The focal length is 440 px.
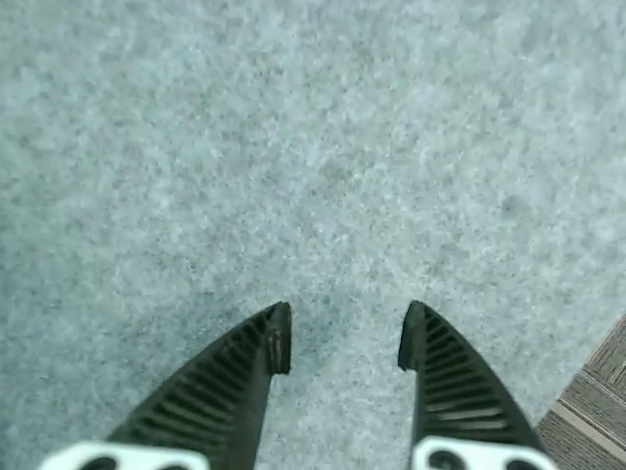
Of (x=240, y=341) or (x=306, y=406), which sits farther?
(x=306, y=406)

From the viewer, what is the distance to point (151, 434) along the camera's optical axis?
8.0 cm

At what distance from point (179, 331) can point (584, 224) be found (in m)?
0.143

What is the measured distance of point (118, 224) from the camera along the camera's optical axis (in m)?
0.141

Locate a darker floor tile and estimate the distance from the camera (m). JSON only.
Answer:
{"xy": [597, 410], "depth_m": 0.963}

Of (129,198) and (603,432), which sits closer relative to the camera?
(129,198)

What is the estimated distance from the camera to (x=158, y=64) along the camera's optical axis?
0.138 metres

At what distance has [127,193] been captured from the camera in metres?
0.141

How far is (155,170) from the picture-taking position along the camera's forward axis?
0.462ft

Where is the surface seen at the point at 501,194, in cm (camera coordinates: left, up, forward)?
(-6.0, 1.4, 15.1)

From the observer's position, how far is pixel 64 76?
0.446 ft

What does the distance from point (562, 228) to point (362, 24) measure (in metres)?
0.097

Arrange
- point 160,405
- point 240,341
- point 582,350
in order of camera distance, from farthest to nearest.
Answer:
1. point 582,350
2. point 240,341
3. point 160,405

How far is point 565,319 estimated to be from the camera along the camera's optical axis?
0.157 m

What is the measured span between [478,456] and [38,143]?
0.146 m

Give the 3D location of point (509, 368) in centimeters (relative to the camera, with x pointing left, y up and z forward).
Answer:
(-6.5, -4.7, 15.6)

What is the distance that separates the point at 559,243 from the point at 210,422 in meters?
0.129

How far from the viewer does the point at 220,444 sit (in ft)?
0.263
